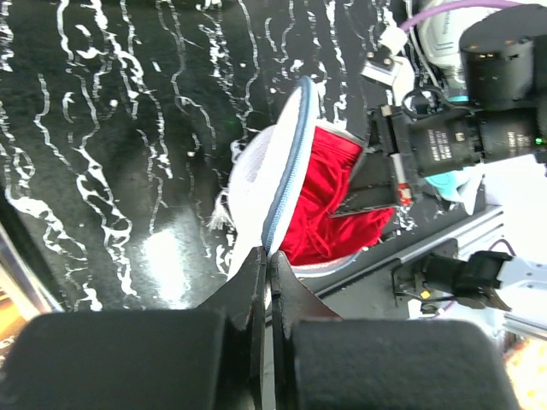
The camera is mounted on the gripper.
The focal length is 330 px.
- Judging from the image, how far is point (x=486, y=43) from point (x=292, y=230), in millimeters? Roughly is fine. Return JSON.
- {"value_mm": 221}
- How far away from the viewer does point (x=59, y=146) sit, in millimeters? Roughly is fine. Return JSON.
- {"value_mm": 304}
- What distance is point (x=251, y=258) from the camera at, in millimeters? Roughly is fine. Return JSON.
- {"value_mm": 126}
